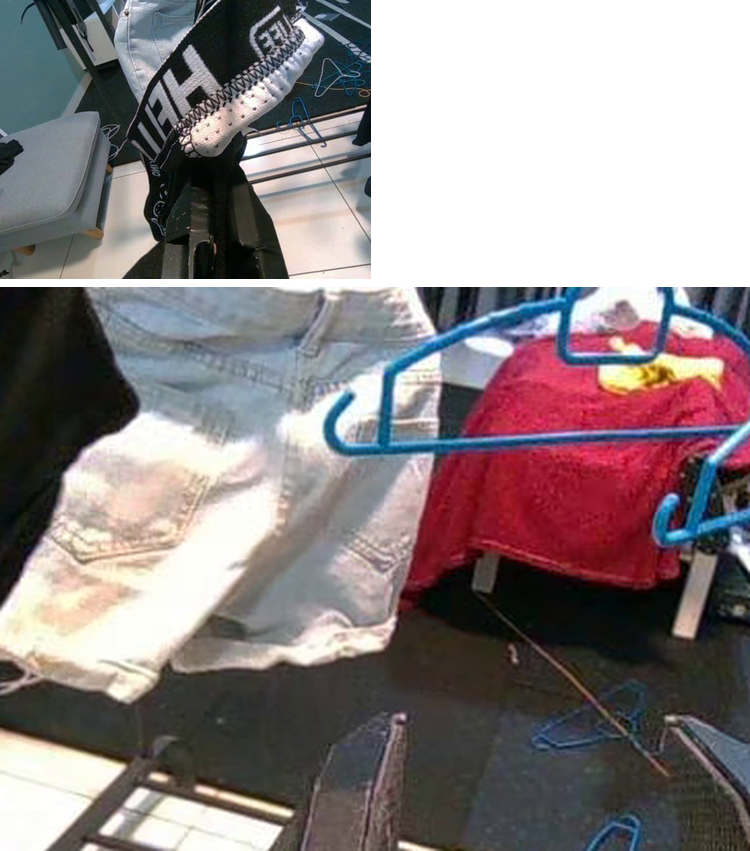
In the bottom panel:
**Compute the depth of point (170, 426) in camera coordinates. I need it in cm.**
I'd say 51.1 cm.

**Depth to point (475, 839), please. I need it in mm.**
It's 1050 mm away.

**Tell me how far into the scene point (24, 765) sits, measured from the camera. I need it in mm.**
Point (24, 765) sits about 1147 mm away.

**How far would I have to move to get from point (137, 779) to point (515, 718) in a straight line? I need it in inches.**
About 23.1 in.

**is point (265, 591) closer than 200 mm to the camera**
No

